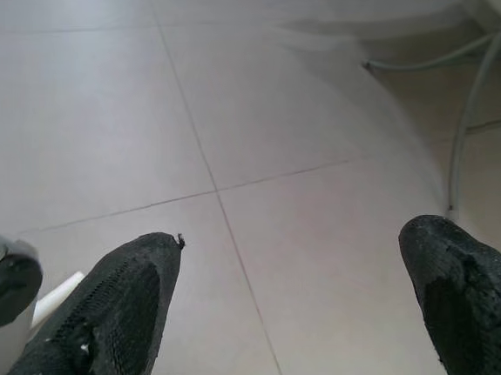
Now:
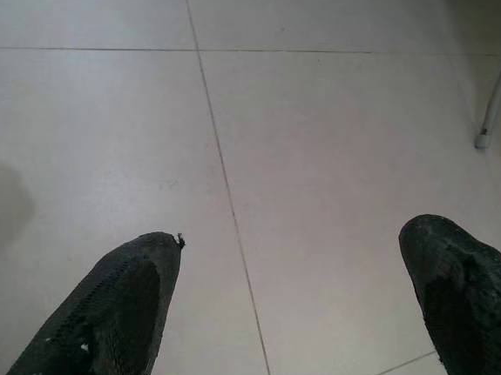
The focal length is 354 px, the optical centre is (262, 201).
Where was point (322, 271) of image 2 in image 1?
[332, 349]
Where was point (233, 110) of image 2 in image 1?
[246, 231]
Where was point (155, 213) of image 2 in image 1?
[199, 322]
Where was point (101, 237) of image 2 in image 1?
[163, 347]
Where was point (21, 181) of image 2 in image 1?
hidden
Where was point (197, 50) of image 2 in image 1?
[213, 191]
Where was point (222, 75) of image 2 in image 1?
[234, 206]
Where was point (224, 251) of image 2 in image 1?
[253, 343]
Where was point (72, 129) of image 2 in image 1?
hidden
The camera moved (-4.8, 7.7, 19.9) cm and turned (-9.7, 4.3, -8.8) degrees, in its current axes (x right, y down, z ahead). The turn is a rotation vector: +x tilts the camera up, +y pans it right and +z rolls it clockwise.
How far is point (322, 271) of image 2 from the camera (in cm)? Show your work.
In image 1: (332, 349)
Lens distortion: small
Corrected for the turn = (332, 349) rotated by (9.7, -4.3, 8.8) degrees = (284, 288)
Shift in x = 284 - 322 = -38 px
Pixels from centre = 284 - 262 = 22 px
Depth = (focal length * move right - pixels from centre * move ahead) / shift = (354 * (-4.8) - 22 * 19.9) / (-38) = (-1699.2 - 437.8) / (-38) = -2137 / (-38) = 56.2 cm
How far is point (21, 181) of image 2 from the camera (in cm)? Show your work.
In image 1: hidden, so can't triangulate
Depth: about 46.3 cm
